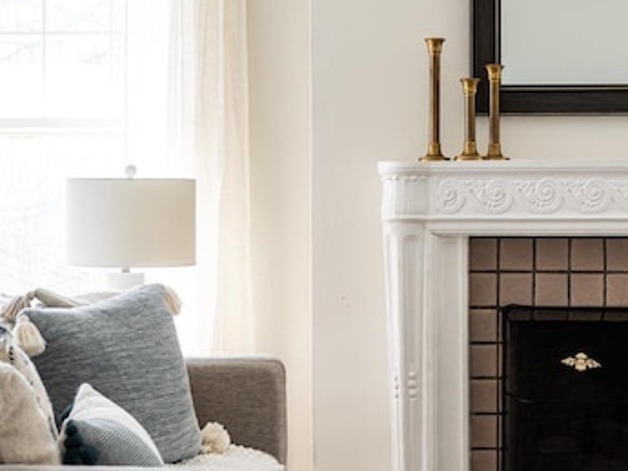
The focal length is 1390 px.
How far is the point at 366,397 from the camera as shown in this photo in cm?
441

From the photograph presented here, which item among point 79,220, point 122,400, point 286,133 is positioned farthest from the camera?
point 286,133

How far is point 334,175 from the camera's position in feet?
14.5

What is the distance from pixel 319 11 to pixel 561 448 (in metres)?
1.57

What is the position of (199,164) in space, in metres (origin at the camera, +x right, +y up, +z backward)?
(-0.38, 0.23, -4.57)

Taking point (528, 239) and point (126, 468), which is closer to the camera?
point (126, 468)

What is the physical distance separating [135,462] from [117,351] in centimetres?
74

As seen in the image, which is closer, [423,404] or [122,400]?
[122,400]

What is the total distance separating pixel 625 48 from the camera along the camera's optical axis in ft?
14.5

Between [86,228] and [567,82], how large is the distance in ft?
5.25

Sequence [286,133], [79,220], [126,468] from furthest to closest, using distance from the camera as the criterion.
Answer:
[286,133] > [79,220] > [126,468]

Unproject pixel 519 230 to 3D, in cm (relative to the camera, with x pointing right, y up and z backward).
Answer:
(62, 2, -418)

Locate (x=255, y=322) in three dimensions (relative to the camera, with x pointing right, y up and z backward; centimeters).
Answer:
(-19, -29, -461)

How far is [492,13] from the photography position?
14.4 ft

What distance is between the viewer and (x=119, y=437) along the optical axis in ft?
8.52

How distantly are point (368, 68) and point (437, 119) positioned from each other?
303 millimetres

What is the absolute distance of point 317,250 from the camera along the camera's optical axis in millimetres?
4426

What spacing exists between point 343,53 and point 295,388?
1137mm

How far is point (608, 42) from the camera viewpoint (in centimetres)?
441

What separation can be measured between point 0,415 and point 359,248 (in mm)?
2266

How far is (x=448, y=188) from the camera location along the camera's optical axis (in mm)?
4177

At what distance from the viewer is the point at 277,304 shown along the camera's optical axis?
467cm

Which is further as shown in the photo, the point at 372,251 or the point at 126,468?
the point at 372,251
